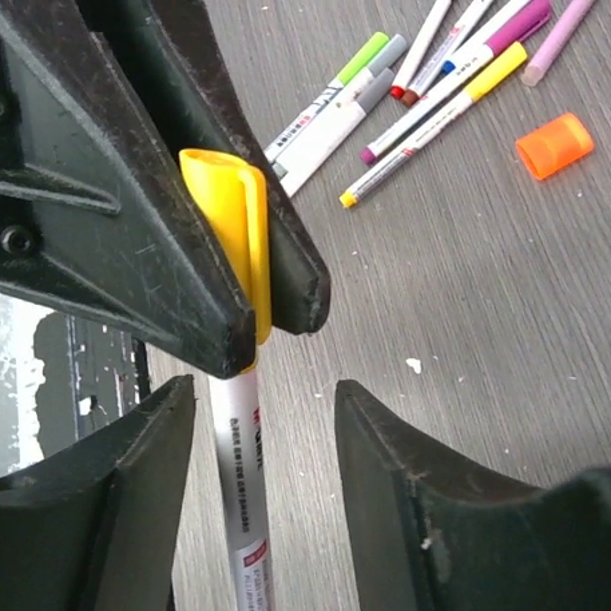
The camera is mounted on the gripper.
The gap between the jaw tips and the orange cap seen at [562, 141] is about 24.5 centimetres.
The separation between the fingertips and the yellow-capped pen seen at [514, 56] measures 28.4 centimetres.
